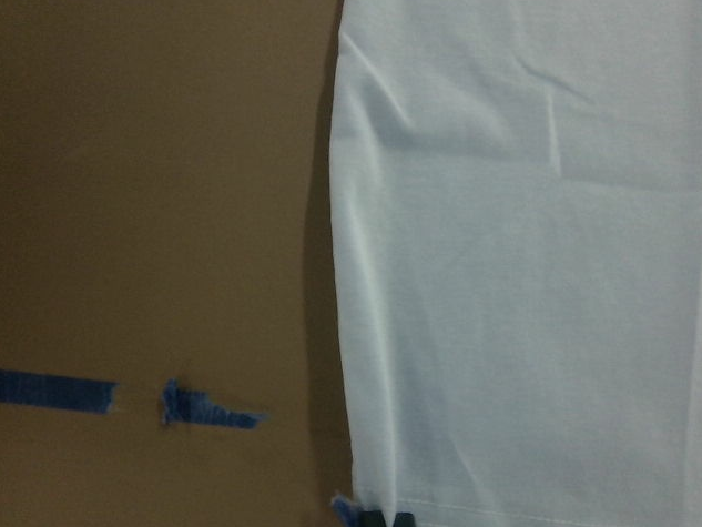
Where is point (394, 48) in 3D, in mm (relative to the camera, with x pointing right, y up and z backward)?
(16, 79, -189)

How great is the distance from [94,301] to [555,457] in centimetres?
16.4

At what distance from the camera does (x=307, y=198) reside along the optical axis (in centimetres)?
18.0

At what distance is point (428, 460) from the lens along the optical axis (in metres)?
0.17

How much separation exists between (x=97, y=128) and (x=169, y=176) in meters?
0.03

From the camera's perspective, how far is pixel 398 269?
180mm

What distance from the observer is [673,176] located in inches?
7.60

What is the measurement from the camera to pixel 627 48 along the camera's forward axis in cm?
19.7

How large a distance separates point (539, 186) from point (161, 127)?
0.14 meters

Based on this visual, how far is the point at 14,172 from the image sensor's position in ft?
0.56

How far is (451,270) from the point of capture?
0.18 metres

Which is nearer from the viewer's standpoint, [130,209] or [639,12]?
[130,209]

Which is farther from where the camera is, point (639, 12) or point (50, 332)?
point (639, 12)

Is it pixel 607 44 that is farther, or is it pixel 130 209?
pixel 607 44

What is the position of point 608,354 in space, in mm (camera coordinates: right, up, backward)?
(92, -32, -183)

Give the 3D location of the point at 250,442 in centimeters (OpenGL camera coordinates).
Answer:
(-3.3, -5.9, -16.9)

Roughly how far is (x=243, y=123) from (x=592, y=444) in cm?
16.6

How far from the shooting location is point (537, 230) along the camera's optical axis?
18.6 cm

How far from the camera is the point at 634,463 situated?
7.07 inches

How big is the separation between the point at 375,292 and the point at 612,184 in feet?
0.32

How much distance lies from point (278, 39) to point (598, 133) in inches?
4.82
